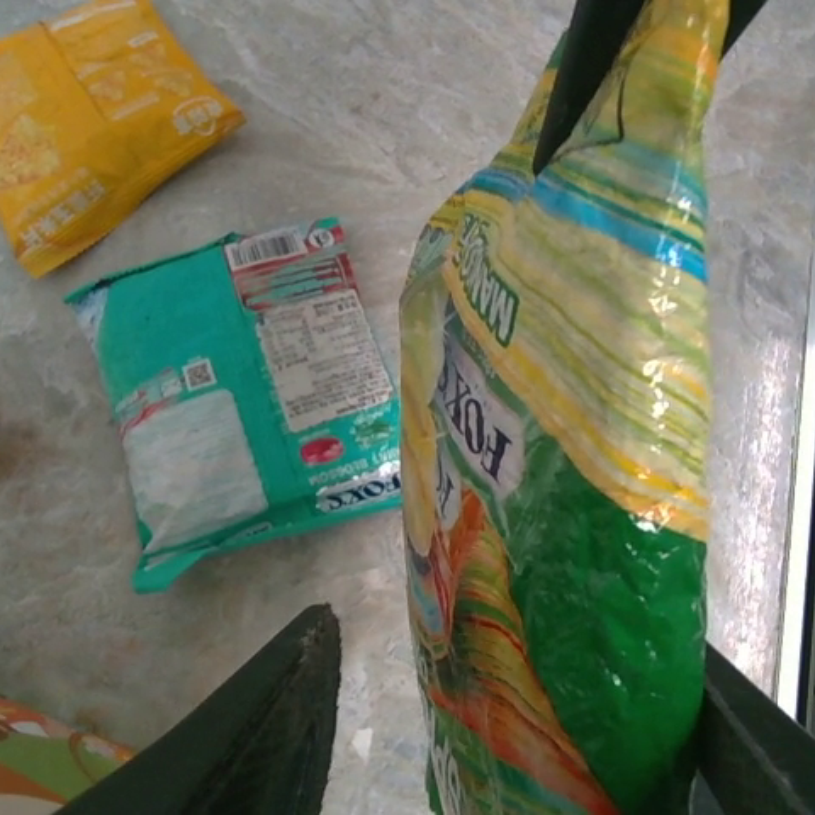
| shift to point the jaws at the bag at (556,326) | 0 inches right and 2 inches up |
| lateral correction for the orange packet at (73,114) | left |
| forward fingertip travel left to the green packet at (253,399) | 7 inches |
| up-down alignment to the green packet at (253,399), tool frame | 2 inches down |
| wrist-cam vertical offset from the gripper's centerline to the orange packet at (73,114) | 2 inches up |
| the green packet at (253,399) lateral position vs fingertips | 4 inches left |
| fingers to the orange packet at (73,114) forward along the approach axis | 12 inches |
